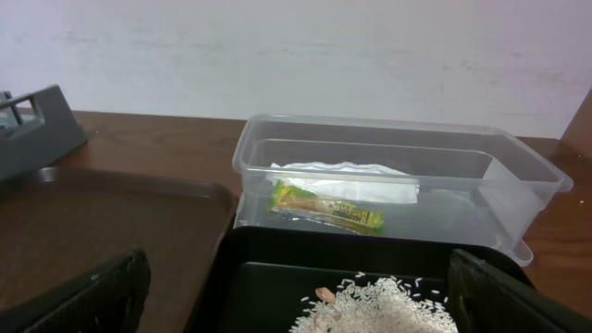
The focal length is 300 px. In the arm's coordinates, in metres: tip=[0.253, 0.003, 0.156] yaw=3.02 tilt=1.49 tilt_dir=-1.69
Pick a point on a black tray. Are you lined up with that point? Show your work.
Black tray: at (274, 263)
Going straight down, the gripper lands: below the picture
Gap right in the picture: about -0.018 m
Gap up in the picture: about 0.151 m
Picture right, in the arm's axes = (cos(yaw), sin(yaw)) = (cos(3.02), sin(3.02)) = (-0.993, 0.121)
Picture up, in the arm's axes = (-sin(yaw), cos(yaw)) = (-0.121, -0.993)
Move = gap right * picture right + gap up * picture up = -0.018 * (-0.993, 0.121) + 0.151 * (-0.121, -0.993) = (0.000, -0.152) m
Target = tip + move = (0.253, 0.003) + (0.000, -0.152) = (0.253, -0.149) m
Length of the move = sqrt(0.000^2 + (-0.152)^2) = 0.152 m
Lined up (within 0.02 m)? 0.152 >= 0.02, so no
